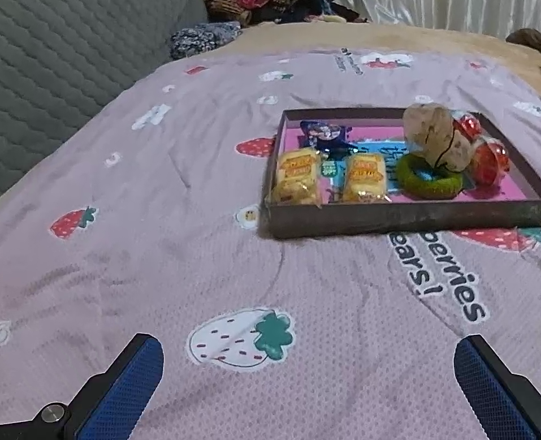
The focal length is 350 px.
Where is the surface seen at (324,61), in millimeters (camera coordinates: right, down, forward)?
(121, -384, 775)

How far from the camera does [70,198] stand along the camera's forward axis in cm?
40.3

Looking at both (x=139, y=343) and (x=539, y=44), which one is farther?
(x=539, y=44)

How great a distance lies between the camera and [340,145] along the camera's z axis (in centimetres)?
41.8

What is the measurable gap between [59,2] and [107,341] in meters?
0.811

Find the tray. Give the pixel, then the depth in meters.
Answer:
(408, 216), 0.308 meters

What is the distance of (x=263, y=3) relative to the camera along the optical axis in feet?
5.008

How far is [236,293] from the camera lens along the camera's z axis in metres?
0.272

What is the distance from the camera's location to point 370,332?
227mm

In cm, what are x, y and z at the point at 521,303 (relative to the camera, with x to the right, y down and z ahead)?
(19.5, 6.4, 21.6)

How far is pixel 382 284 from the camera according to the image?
0.265 meters

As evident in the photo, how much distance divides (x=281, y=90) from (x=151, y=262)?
43.3 centimetres

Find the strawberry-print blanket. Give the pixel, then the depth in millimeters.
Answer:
(261, 279), 283 millimeters

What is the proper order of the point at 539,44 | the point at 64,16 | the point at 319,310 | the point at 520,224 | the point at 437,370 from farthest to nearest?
the point at 539,44
the point at 64,16
the point at 520,224
the point at 319,310
the point at 437,370

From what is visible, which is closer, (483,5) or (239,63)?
(239,63)

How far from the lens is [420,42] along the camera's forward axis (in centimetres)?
105.3

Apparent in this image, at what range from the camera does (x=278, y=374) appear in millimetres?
209

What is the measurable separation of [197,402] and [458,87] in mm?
668

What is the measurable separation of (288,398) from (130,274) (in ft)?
0.591
